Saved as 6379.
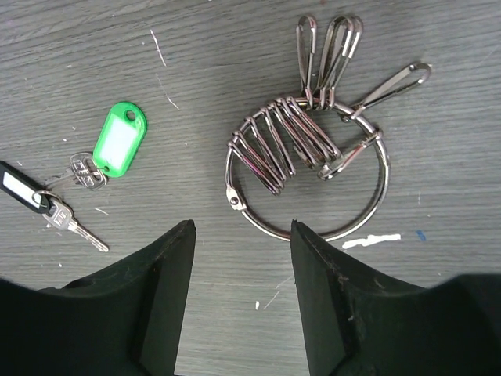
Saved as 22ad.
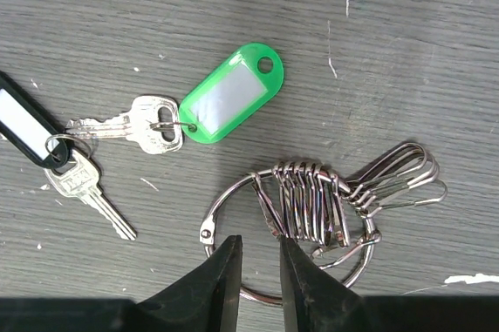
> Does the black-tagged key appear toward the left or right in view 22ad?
left
